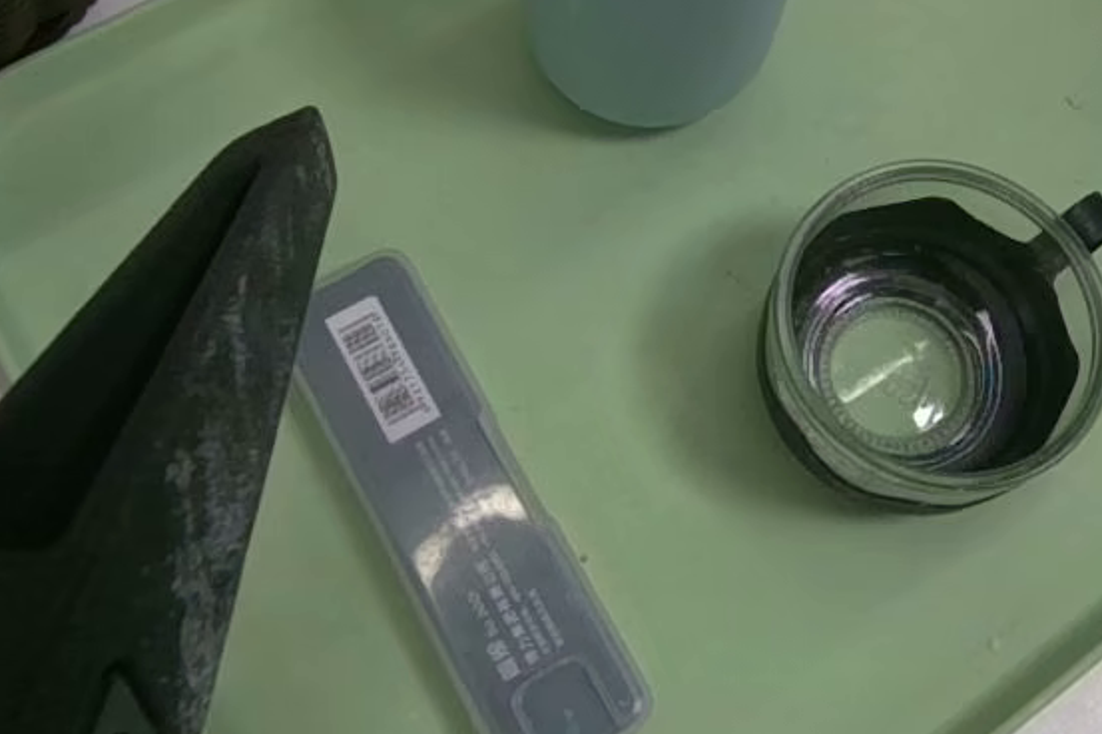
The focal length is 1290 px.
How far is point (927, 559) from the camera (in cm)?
30.9
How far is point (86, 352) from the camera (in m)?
0.089
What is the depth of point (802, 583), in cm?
30.4
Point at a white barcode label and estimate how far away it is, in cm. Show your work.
Location: (365, 336)
Endpoints: (349, 307), (416, 430)
Apparent size = √((416 - 349)² + (430 - 307)²) = 140 px
Real size ≈ 3.3 cm
Depth = focal length · real size / apparent size = 1290 · 3.3 / 140 = 30.4 cm
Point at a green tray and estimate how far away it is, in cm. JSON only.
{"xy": [1093, 2], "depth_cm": 37.9}
